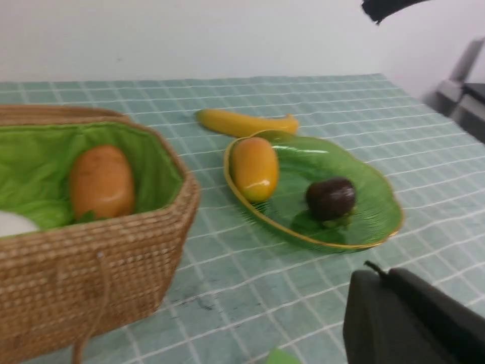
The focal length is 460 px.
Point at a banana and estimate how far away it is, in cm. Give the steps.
Pixel: (240, 125)
Edges: (198, 121), (297, 128)
Span in the image = sqrt((297 - 198)^2 + (128 - 121)^2) = 99 px
True span ≈ 16.5 cm
Distance from the camera = focal length * true span / span in the image = 460 * 16.5 / 99 = 76.7 cm
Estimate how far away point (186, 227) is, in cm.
38.8
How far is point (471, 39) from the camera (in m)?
1.301
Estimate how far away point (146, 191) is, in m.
0.460
